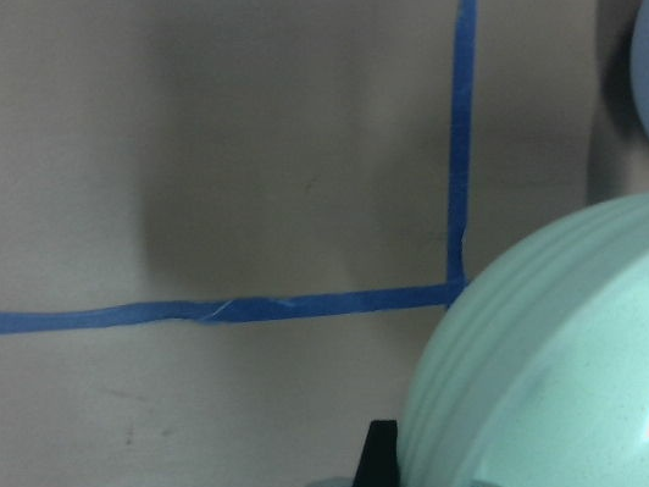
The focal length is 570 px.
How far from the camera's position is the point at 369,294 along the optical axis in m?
0.256

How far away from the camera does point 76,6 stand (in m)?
0.212

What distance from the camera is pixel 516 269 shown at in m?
0.128

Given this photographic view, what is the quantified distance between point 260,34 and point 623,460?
0.198 m

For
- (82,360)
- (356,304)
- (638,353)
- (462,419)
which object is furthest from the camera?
(356,304)

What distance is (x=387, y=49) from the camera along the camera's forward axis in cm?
24.1

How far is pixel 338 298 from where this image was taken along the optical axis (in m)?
0.252

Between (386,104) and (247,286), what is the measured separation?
98 millimetres

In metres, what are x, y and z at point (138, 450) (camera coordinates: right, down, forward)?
(-0.078, 0.087, 0.241)

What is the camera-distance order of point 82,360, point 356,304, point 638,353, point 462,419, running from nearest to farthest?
point 462,419
point 638,353
point 82,360
point 356,304

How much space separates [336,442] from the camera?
0.851 feet

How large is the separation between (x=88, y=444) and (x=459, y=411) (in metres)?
0.184

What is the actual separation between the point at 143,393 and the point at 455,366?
161 mm

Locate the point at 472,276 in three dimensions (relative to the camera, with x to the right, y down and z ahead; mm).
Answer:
(71, 16, 266)

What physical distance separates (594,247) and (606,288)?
1.6 cm

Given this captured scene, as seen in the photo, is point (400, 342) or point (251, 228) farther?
point (400, 342)

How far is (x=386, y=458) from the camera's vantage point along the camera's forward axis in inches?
5.27

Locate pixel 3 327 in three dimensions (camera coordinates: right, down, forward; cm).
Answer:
(-12.3, 3.2, 22.3)

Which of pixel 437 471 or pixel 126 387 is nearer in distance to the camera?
pixel 437 471

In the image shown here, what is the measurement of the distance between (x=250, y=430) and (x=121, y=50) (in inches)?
6.45

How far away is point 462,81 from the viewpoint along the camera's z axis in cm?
25.1

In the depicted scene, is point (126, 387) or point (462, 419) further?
point (126, 387)

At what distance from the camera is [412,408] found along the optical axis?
5.17 inches
